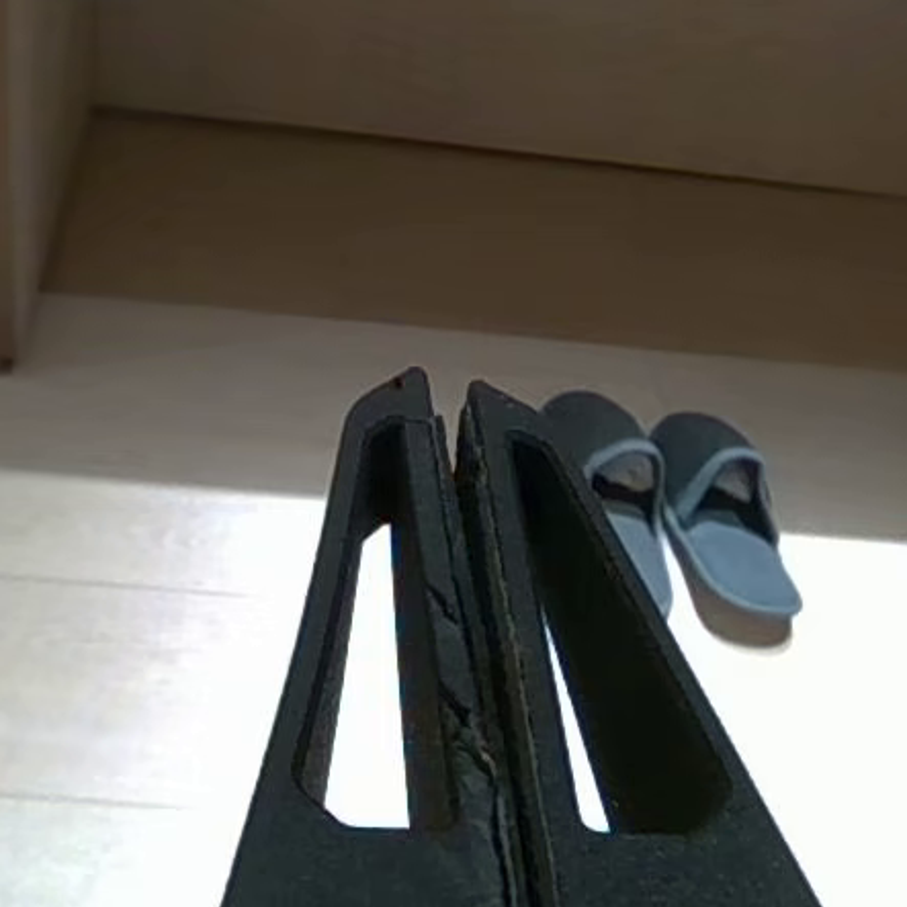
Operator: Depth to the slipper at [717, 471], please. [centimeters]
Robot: 110.8 cm.
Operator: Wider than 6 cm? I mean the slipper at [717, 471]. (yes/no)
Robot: Yes.
